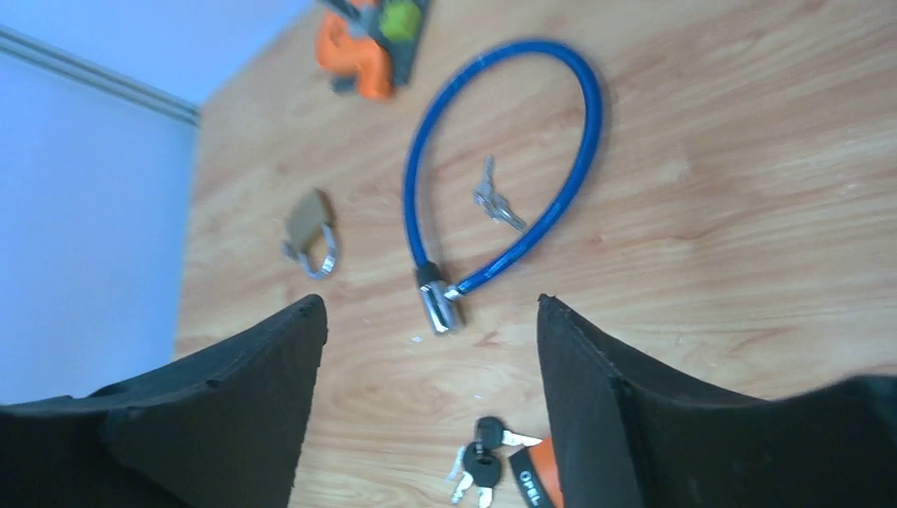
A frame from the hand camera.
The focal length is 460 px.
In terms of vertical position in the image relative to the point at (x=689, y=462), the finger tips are further up.
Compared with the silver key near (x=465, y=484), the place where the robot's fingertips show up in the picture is higher.
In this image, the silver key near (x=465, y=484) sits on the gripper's right.
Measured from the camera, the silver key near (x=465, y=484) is 13.4 inches away.
